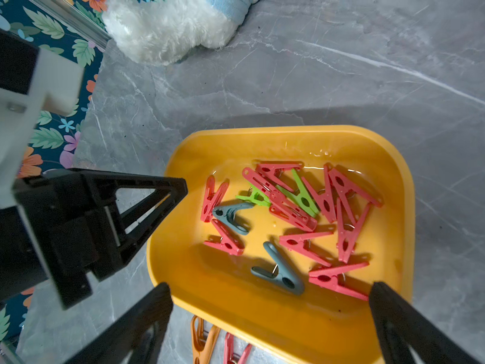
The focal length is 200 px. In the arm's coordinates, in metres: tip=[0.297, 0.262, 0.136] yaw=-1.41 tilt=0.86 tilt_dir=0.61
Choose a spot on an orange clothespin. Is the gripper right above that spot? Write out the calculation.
Orange clothespin: pixel (203, 349)
Where the gripper would land: (319, 268)
Error right in the picture ≈ -0.138 m
Error up in the picture ≈ -0.088 m
Picture right, in the arm's axes = (cos(yaw), sin(yaw)) = (cos(-1.41), sin(-1.41)) = (0.160, -0.987)
Picture up, in the arm's axes = (-sin(yaw), cos(yaw)) = (0.987, 0.160)
Move = error right · picture right + error up · picture up = -0.138 · (0.160, -0.987) + (-0.088) · (0.987, 0.160) = (-0.109, 0.122) m
Goal = tip + move = (0.297, 0.262) + (-0.109, 0.122) = (0.188, 0.384) m
Length of the move = √((-0.109)² + 0.122²) = 0.164 m
Lined up (within 0.02 m)? 0.164 ≥ 0.02, so no
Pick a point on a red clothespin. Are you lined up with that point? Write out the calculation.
Red clothespin: pixel (322, 277)
Where the gripper would land: (319, 268)
Error right in the picture ≈ 0.001 m
Error up in the picture ≈ -0.007 m
Picture right, in the arm's axes = (cos(yaw), sin(yaw)) = (cos(-1.41), sin(-1.41)) = (0.160, -0.987)
Picture up, in the arm's axes = (-sin(yaw), cos(yaw)) = (0.987, 0.160)
Move = error right · picture right + error up · picture up = 0.001 · (0.160, -0.987) + (-0.007) · (0.987, 0.160) = (-0.007, -0.002) m
Goal = tip + move = (0.297, 0.262) + (-0.007, -0.002) = (0.290, 0.260) m
Length of the move = √((-0.007)² + (-0.002)²) = 0.007 m
Lined up (within 0.02 m)? 0.007 < 0.02, so yes
